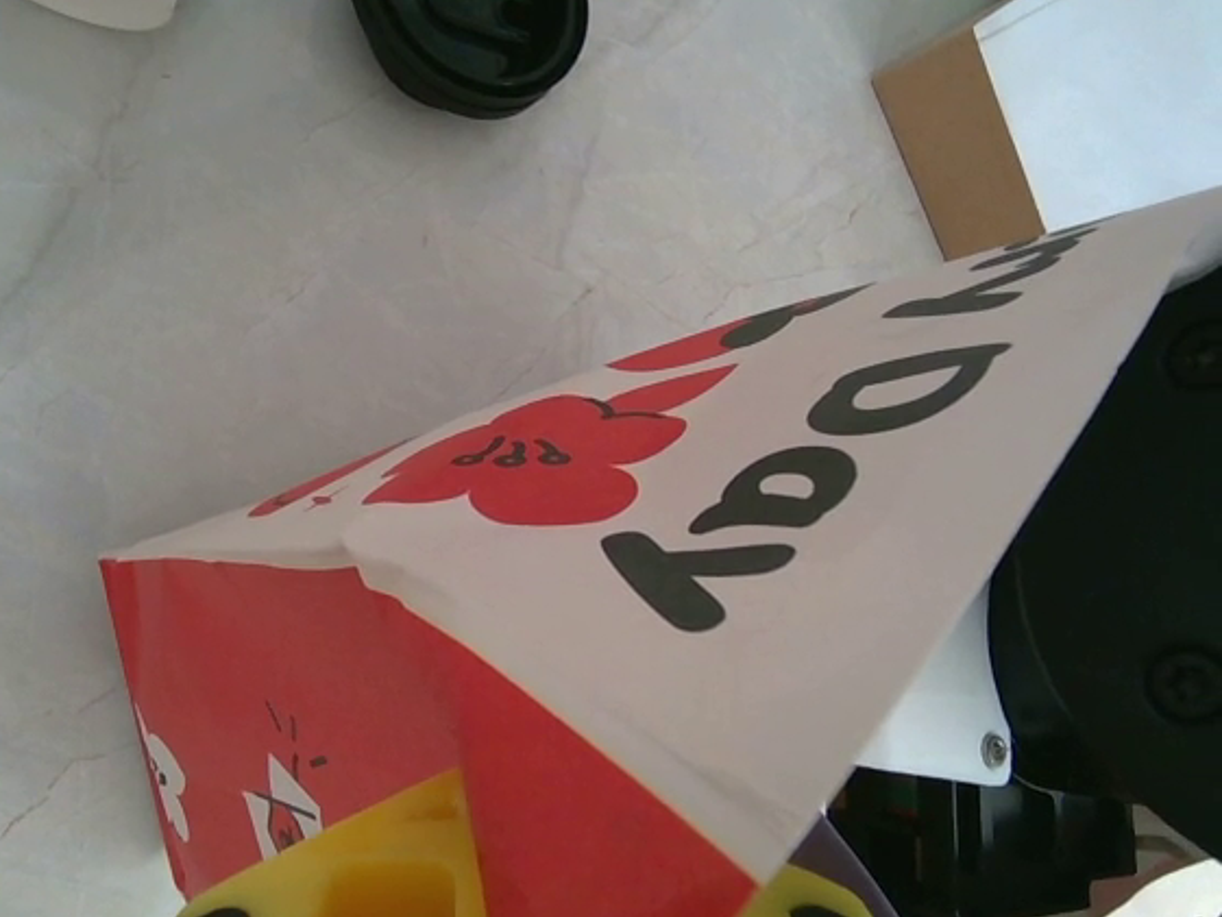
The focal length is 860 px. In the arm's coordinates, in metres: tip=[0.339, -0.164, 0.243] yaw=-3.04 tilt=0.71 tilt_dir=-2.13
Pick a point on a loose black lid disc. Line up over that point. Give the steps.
Loose black lid disc: at (467, 31)
Spot straight below the gripper: (209, 645)
Offset right in the image ≈ 0.084 m
Offset up in the image ≈ 0.229 m
Image right, in the arm's axes = (cos(yaw), sin(yaw)) = (cos(-3.04), sin(-3.04)) = (-0.995, -0.101)
Image up, in the arm's axes = (-sin(yaw), cos(yaw)) = (0.101, -0.995)
Move = offset right · image right + offset up · image up = 0.084 · (-0.995, -0.101) + 0.229 · (0.101, -0.995) = (-0.060, -0.236) m
Goal = tip + move = (0.339, -0.164) + (-0.060, -0.236) = (0.279, -0.400) m
Distance to move = √((-0.060)² + (-0.236)²) = 0.244 m
Already lined up (within 0.02 m)? 0.244 ≥ 0.02, so no
